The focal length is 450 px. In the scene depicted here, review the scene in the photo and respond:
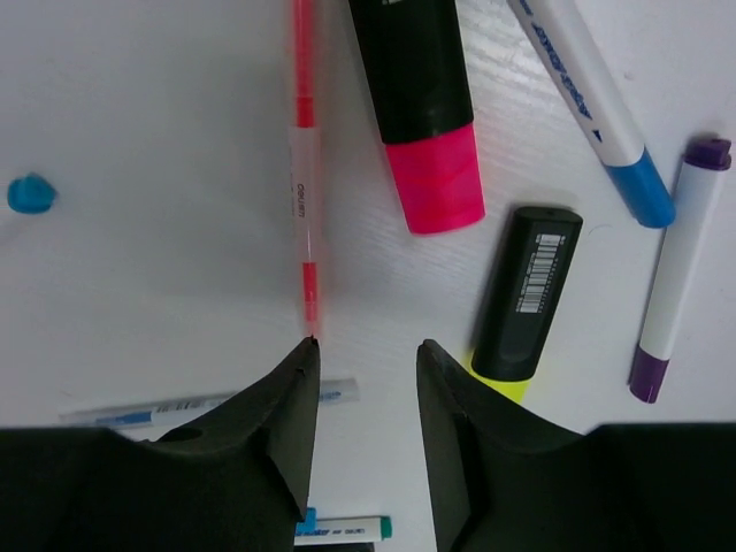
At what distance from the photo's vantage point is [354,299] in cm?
18.2

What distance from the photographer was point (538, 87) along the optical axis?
135 mm

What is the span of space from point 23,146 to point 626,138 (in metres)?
0.189

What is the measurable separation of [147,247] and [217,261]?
26 mm

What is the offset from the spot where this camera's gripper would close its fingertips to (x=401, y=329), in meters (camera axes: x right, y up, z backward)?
(0.014, 0.001, -0.043)

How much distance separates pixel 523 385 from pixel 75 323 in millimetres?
192

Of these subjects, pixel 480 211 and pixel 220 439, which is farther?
pixel 480 211

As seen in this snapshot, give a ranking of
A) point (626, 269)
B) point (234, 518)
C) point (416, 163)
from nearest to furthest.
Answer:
1. point (234, 518)
2. point (416, 163)
3. point (626, 269)

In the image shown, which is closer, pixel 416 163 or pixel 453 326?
pixel 416 163

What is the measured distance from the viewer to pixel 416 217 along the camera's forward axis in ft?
0.477

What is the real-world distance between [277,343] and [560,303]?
0.120 metres

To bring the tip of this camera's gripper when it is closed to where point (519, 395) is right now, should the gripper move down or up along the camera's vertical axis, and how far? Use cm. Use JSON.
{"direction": "down", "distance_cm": 2.8}

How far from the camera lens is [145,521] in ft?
0.136

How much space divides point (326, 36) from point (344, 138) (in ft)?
0.097

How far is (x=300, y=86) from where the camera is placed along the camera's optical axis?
0.133 m

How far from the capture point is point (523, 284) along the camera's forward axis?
0.163 meters

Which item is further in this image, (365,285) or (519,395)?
(519,395)

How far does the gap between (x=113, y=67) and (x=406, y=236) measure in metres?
0.105

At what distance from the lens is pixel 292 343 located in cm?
19.6

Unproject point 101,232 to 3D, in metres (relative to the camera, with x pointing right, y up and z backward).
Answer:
(-0.100, 0.018, -0.163)

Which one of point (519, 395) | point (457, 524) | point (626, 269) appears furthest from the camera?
point (519, 395)

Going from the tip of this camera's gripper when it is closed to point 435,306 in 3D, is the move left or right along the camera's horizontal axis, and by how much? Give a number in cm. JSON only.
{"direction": "right", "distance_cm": 2.7}

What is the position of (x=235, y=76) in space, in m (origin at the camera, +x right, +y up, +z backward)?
(-0.042, 0.060, -0.132)

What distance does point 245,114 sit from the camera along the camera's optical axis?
139 millimetres

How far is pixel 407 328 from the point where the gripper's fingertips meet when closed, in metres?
0.045

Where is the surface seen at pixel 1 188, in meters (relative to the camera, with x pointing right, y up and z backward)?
(-0.127, 0.032, -0.152)

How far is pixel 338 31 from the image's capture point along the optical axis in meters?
0.125
